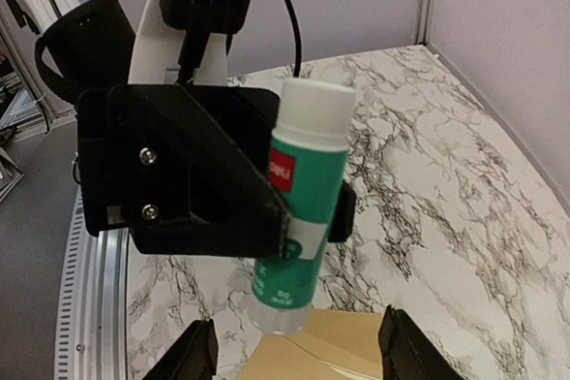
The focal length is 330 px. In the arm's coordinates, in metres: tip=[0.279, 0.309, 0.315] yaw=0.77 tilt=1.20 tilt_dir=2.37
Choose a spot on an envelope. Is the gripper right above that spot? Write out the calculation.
Envelope: pixel (330, 362)
Where the gripper would land: (291, 336)
Offset right in the picture ≈ 0.024 m
Offset up in the picture ≈ 0.038 m, ignoring height (the point only appears below the landing spot because of the viewpoint)
Picture right, in the arm's axes = (cos(yaw), sin(yaw)) = (cos(0.77), sin(0.77)) = (0.718, 0.696)
Picture up, in the arm's axes = (-sin(yaw), cos(yaw)) = (-0.696, 0.718)
Move = offset right × picture right + offset up × picture up = 0.024 × (0.718, 0.696) + 0.038 × (-0.696, 0.718) = (-0.009, 0.044) m
Goal = tip + move = (0.279, 0.309) + (-0.009, 0.044) = (0.270, 0.353) m
Distance to move = √((-0.009)² + 0.044²) = 0.045 m
Lined up (within 0.02 m)? 0.045 ≥ 0.02, so no
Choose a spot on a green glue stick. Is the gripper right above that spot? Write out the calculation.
Green glue stick: pixel (309, 148)
Where the gripper would land: (291, 336)
Offset right in the picture ≈ 0.009 m
Offset up in the picture ≈ 0.028 m
Picture right, in the arm's axes = (cos(yaw), sin(yaw)) = (cos(0.77), sin(0.77)) = (0.718, 0.696)
Picture up, in the arm's axes = (-sin(yaw), cos(yaw)) = (-0.696, 0.718)
Move = offset right × picture right + offset up × picture up = 0.009 × (0.718, 0.696) + 0.028 × (-0.696, 0.718) = (-0.013, 0.026) m
Goal = tip + move = (0.279, 0.309) + (-0.013, 0.026) = (0.266, 0.335) m
Distance to move = √((-0.013)² + 0.026²) = 0.029 m
Lined up (within 0.02 m)? 0.029 ≥ 0.02, so no
